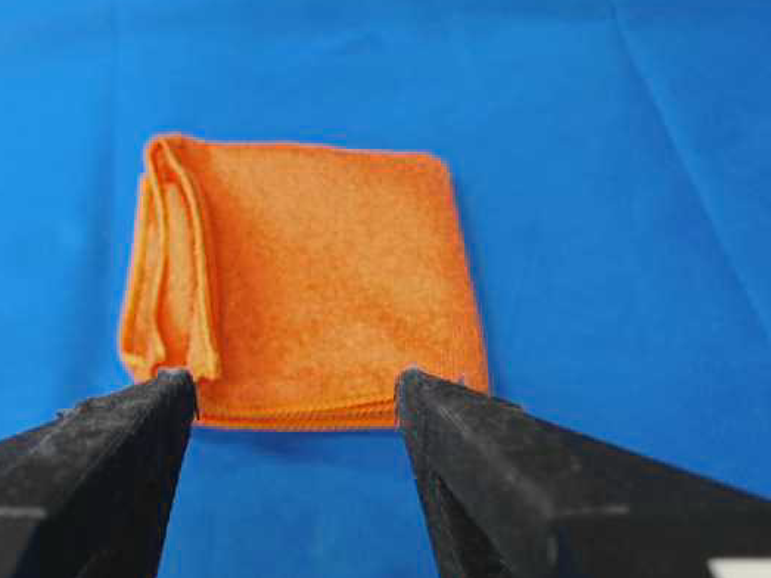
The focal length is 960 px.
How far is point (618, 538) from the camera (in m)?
0.083
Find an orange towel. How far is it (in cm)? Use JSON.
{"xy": [297, 272], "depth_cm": 40.8}
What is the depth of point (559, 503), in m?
0.090
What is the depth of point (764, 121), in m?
0.476
